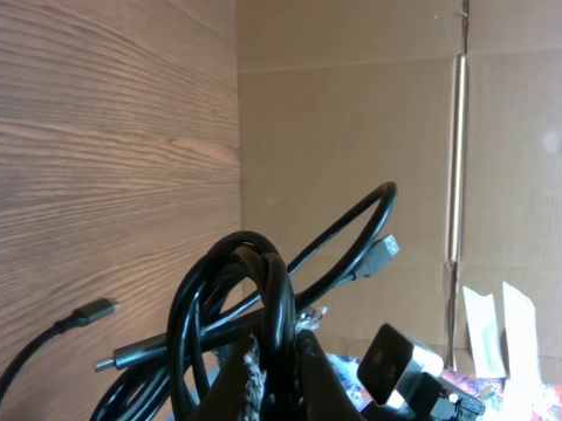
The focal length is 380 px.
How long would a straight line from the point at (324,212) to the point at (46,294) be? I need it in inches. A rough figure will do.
21
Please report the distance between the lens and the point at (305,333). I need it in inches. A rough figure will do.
3
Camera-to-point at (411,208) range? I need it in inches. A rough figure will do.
29
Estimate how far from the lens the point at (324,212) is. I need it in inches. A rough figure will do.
31
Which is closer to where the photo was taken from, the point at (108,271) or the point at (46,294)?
point at (46,294)
